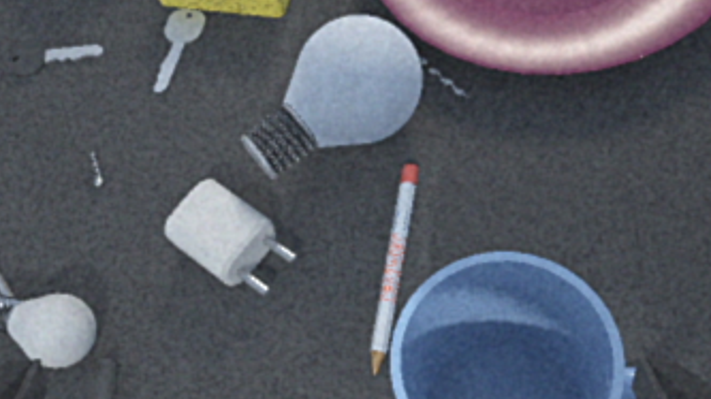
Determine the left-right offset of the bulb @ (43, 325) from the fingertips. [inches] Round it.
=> 5in left
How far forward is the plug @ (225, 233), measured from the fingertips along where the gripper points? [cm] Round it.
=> 20cm
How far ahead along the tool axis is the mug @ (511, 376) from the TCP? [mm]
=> 149mm
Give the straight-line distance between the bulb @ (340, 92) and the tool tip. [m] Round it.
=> 0.22m
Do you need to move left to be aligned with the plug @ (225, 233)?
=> yes
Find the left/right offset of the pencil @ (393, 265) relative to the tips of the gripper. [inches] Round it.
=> 1in right
